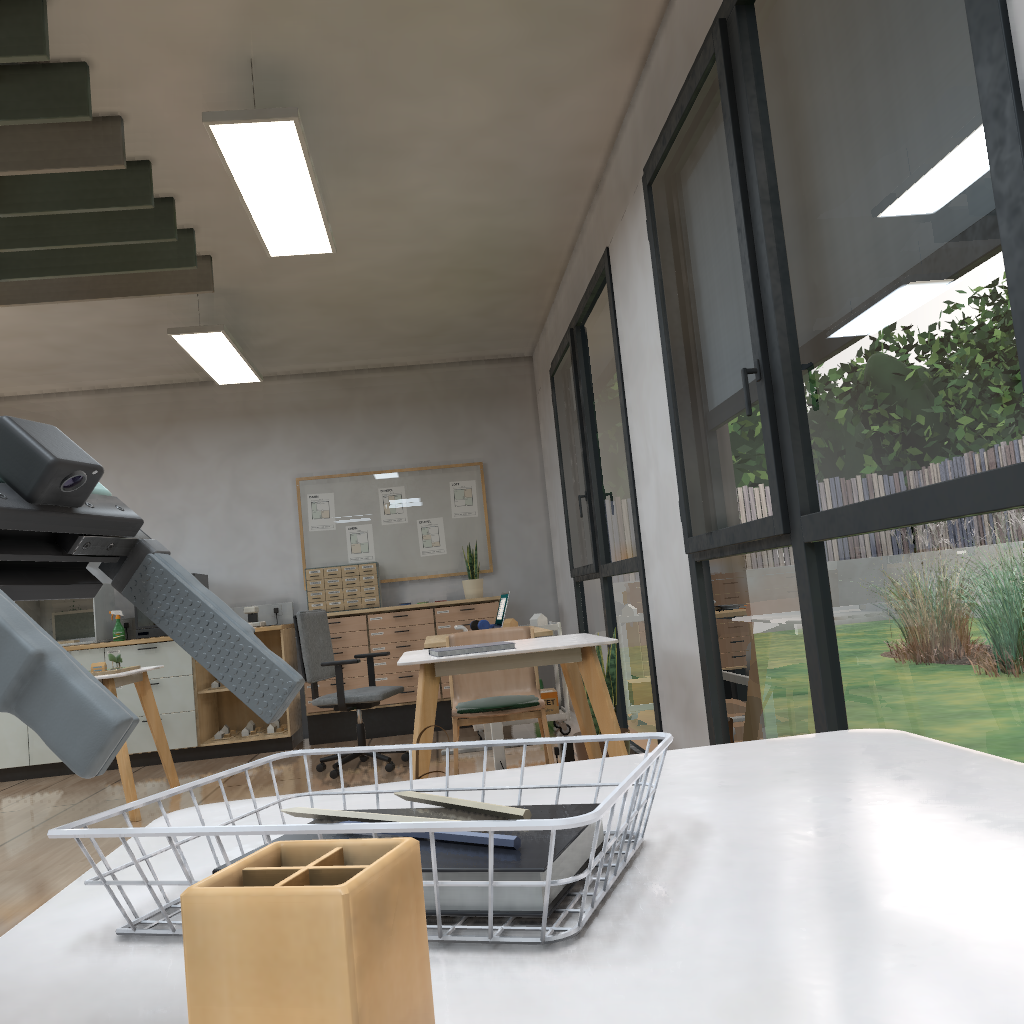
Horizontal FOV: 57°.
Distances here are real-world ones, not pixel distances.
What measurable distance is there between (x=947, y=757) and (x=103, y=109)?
3722mm

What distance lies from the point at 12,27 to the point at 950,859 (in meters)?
3.343

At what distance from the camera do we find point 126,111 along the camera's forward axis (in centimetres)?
357.2

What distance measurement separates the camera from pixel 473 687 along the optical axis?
4.555 metres

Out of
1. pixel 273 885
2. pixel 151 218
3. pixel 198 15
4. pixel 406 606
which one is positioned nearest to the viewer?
pixel 273 885

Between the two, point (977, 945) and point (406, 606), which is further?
point (406, 606)

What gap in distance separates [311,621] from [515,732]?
1.729 meters

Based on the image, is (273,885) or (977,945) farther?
(977,945)

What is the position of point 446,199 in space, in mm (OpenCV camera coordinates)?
(-321, -1534, 4629)

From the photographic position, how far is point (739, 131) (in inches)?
103.97

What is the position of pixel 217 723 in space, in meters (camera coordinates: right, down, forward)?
(-2.269, 1.630, 7.268)

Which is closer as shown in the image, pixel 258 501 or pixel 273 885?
pixel 273 885

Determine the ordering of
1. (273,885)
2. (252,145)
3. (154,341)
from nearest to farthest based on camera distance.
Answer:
(273,885)
(252,145)
(154,341)

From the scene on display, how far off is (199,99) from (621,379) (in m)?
2.141

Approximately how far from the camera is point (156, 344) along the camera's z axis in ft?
21.291

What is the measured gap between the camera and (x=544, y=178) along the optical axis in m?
4.504

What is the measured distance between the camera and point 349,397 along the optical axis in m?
7.654

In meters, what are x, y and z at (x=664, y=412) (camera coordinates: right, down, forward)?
(0.612, -0.399, 3.785)

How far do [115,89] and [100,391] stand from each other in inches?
177.51

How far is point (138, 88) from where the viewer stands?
135.01 inches

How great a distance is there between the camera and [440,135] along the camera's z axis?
3.993 m

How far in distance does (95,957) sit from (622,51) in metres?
3.598

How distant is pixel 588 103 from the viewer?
385.1 cm
